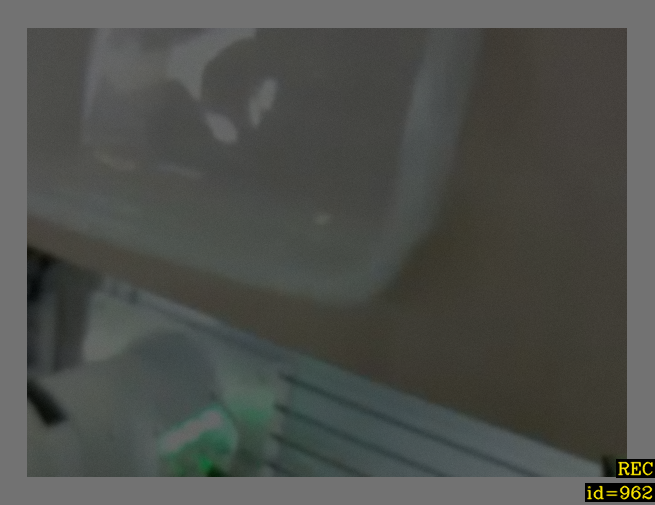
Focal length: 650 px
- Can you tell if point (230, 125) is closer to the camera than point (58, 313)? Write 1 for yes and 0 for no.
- 1
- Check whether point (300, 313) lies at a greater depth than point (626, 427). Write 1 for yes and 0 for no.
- 1
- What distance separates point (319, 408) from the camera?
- 556 millimetres
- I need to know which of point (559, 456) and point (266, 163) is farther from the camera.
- point (559, 456)
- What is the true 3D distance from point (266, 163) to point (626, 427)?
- 259 millimetres
